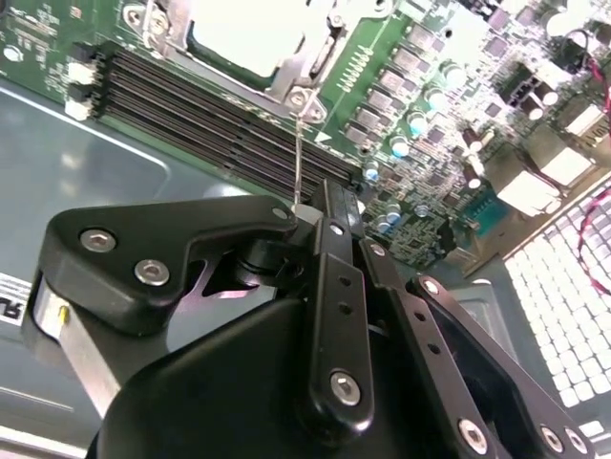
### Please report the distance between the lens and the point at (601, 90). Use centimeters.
Roughly 16.3cm

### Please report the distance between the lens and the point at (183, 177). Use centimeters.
Roughly 21.5cm

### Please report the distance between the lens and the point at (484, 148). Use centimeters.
Roughly 19.6cm

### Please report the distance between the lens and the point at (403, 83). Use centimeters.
Roughly 17.4cm

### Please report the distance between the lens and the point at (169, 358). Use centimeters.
Roughly 6.5cm

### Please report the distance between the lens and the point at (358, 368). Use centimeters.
Roughly 7.0cm

